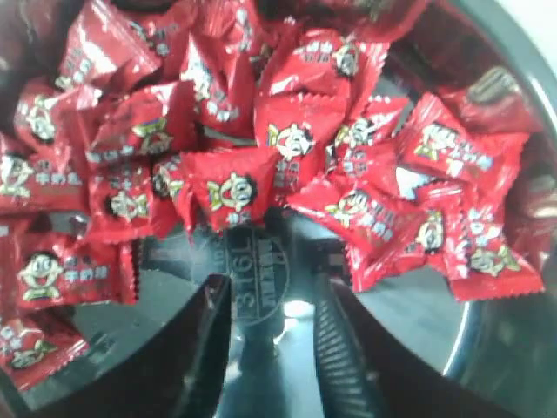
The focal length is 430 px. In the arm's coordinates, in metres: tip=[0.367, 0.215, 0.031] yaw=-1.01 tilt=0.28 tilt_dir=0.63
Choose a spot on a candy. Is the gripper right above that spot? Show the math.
Candy: pixel (228, 192)
Where the gripper would land: (275, 265)
Error right in the image ~ -0.016 m
Error up in the image ~ 0.030 m
Image right, in the arm's axes = (cos(yaw), sin(yaw)) = (cos(-1.01), sin(-1.01)) = (0.532, -0.847)
Image up, in the arm's axes = (-sin(yaw), cos(yaw)) = (0.847, 0.532)
Move = error right * image right + error up * image up = -0.016 * (0.532, -0.847) + 0.030 * (0.847, 0.532) = (0.017, 0.030) m
Goal = tip + move = (0.367, 0.215) + (0.017, 0.030) = (0.384, 0.245) m
Distance to move = sqrt(0.017**2 + 0.030**2) = 0.034 m
Lined up (within 0.02 m)? 0.034 >= 0.02, so no
